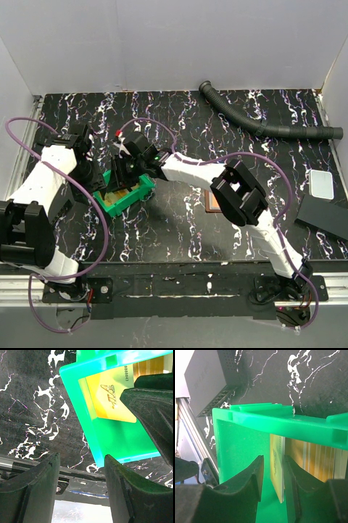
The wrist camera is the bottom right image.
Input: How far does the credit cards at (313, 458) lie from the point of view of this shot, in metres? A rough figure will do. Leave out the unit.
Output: 0.15
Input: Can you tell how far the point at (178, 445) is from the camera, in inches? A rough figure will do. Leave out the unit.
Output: 25
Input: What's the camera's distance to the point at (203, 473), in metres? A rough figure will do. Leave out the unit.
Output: 0.45
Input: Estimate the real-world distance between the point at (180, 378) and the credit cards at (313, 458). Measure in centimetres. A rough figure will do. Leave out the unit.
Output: 45
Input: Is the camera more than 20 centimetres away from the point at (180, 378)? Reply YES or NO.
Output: YES
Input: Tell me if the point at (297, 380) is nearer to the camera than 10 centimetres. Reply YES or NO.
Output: NO
